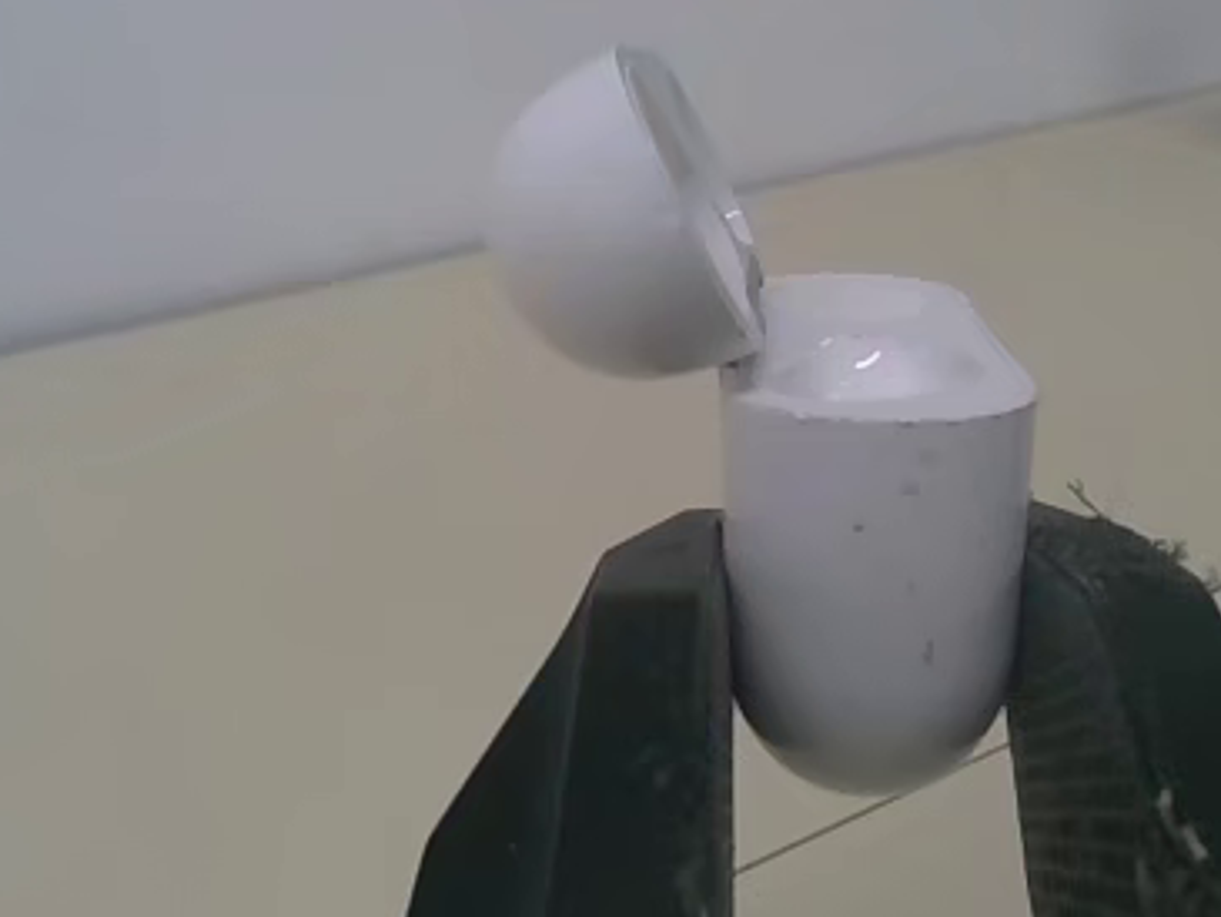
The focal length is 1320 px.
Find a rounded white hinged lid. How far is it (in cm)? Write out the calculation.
Location: (620, 239)
Endpoints: (553, 87), (678, 372)
Span in the image = sqrt((678 - 553)^2 + (372 - 87)^2) = 311 px
Actual span: about 1.9 cm
Depth = focal length * actual span / span in the image = 1320 * 1.9 / 311 = 8.1 cm
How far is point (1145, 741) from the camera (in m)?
0.066
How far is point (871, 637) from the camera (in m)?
0.081
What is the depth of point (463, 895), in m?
0.063
